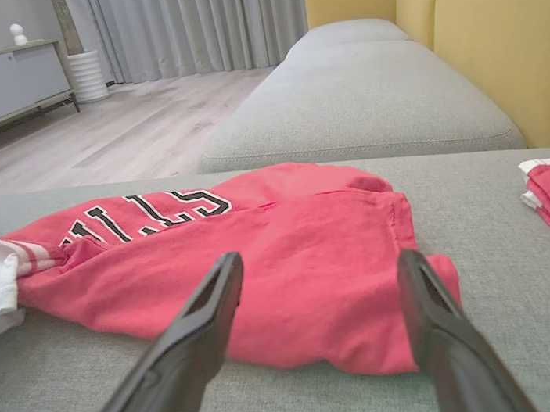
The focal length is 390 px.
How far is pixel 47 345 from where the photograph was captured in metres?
0.241

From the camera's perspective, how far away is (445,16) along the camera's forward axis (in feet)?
3.946

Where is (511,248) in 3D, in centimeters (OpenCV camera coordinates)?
(16.0, 2.9, 24.5)

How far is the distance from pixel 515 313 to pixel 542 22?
0.559 meters

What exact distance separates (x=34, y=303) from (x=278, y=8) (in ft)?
12.070

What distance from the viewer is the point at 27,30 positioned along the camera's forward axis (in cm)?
301.1

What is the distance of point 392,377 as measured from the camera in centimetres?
18.0

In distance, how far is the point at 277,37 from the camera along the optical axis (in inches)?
140.35

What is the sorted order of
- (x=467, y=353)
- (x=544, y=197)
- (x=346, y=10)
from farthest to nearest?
1. (x=346, y=10)
2. (x=544, y=197)
3. (x=467, y=353)

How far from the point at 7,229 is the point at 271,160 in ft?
1.162

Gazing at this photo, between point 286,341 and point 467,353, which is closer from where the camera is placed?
point 467,353

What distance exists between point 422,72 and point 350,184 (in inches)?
26.74

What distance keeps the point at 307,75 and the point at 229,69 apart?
3.020m

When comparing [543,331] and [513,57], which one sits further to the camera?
[513,57]

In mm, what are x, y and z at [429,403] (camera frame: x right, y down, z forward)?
(71, 91, 166)

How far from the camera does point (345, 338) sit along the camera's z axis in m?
0.179

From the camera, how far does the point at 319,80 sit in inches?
34.28

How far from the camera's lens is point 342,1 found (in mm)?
2545

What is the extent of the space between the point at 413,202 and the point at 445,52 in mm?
1112

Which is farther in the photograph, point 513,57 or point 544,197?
point 513,57

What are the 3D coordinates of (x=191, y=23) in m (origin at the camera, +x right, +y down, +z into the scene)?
(-0.744, -1.644, 3.653)

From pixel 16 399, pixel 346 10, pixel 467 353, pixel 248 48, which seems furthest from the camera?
pixel 248 48

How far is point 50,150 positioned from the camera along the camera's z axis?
2.181 metres
